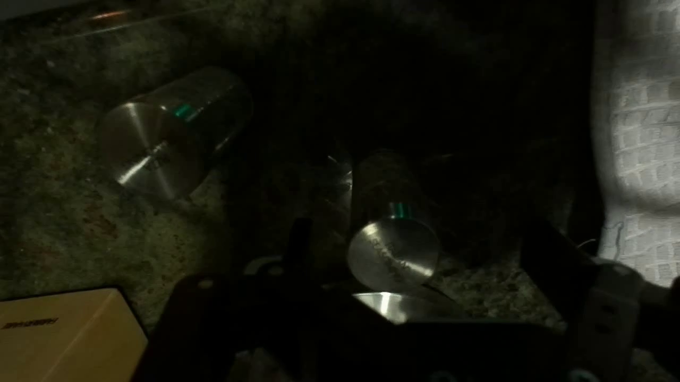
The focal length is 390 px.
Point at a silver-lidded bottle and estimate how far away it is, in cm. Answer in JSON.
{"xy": [166, 133], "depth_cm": 15.8}
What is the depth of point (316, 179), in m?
0.27
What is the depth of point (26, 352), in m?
0.26
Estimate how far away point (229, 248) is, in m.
0.29
